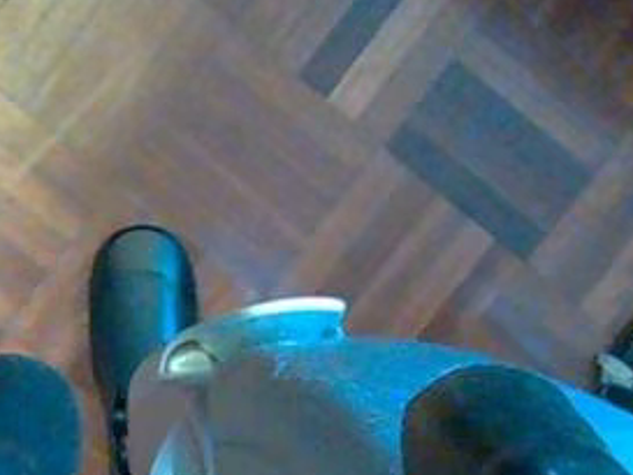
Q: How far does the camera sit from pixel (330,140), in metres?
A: 0.652 m
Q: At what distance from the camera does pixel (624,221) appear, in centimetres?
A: 69.0 cm
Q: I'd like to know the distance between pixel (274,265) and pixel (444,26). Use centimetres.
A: 19.4 cm
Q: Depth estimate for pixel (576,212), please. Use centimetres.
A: 68.4 cm
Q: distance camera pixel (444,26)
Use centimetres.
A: 66.5 cm
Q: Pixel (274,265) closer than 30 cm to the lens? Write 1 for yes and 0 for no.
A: 0
